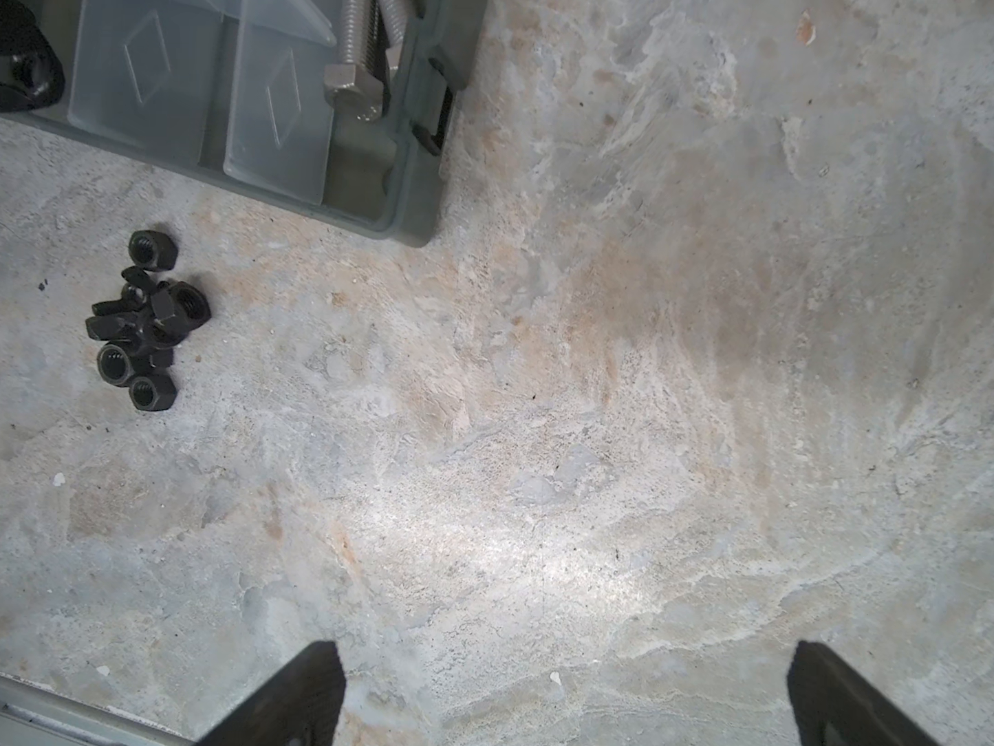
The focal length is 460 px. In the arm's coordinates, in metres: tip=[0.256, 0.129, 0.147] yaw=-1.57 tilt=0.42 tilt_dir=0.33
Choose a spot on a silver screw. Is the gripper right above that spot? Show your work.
Silver screw: pixel (353, 90)
Going straight down, the gripper lands at: (597, 492)
Error right in the picture ≈ -0.103 m
Error up in the picture ≈ 0.169 m
Picture right, in the arm's axes = (cos(yaw), sin(yaw)) = (cos(-1.57), sin(-1.57)) = (0.001, -1.000)
Picture up, in the arm's axes = (-sin(yaw), cos(yaw)) = (1.000, 0.001)
Move = error right × picture right + error up × picture up = -0.103 × (0.001, -1.000) + 0.169 × (1.000, 0.001) = (0.169, 0.103) m
Goal = tip + move = (0.256, 0.129) + (0.169, 0.103) = (0.425, 0.232) m
Distance to move = √(0.169² + 0.103²) = 0.198 m
Lined up (within 0.02 m)? 0.198 ≥ 0.02, so no
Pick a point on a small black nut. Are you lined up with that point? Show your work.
Small black nut: pixel (179, 305)
Going straight down, the gripper lands at: (597, 492)
Error right in the picture ≈ -0.212 m
Error up in the picture ≈ 0.088 m
Picture right, in the arm's axes = (cos(yaw), sin(yaw)) = (cos(-1.57), sin(-1.57)) = (0.001, -1.000)
Picture up, in the arm's axes = (-sin(yaw), cos(yaw)) = (1.000, 0.001)
Move = error right × picture right + error up × picture up = -0.212 × (0.001, -1.000) + 0.088 × (1.000, 0.001) = (0.088, 0.212) m
Goal = tip + move = (0.256, 0.129) + (0.088, 0.212) = (0.344, 0.341) m
Distance to move = √(0.088² + 0.212²) = 0.230 m
Lined up (within 0.02 m)? 0.230 ≥ 0.02, so no
